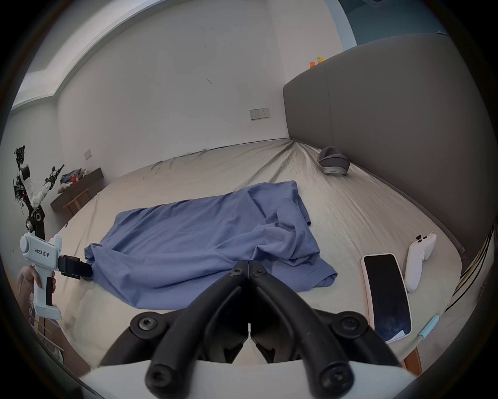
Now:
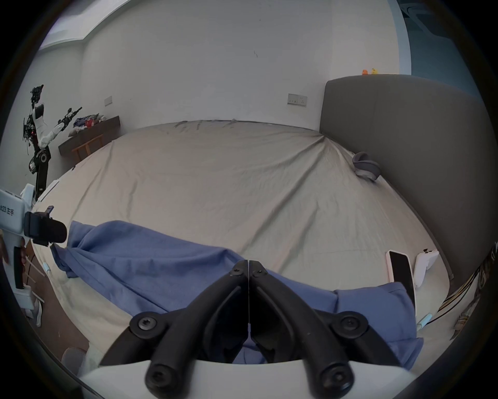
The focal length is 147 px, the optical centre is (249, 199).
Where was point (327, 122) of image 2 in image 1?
[292, 127]
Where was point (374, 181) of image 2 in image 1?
[346, 174]
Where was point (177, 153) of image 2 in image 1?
[148, 199]
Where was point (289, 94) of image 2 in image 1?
[251, 110]
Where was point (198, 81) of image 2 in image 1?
[163, 121]
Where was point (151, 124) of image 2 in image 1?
[130, 170]
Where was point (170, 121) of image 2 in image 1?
[147, 164]
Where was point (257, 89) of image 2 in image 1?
[219, 114]
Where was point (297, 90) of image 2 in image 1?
[257, 104]
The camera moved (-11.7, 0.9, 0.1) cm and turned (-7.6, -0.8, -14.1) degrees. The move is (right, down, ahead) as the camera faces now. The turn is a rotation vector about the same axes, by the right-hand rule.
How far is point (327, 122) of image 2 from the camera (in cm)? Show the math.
Match in image 1: (292, 127)
Lens distortion: too large to triangulate
Estimated depth ≈ 101.6 cm
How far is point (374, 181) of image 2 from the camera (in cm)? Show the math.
Match in image 1: (346, 174)
Lens distortion: too large to triangulate
Estimated depth ≈ 45.3 cm
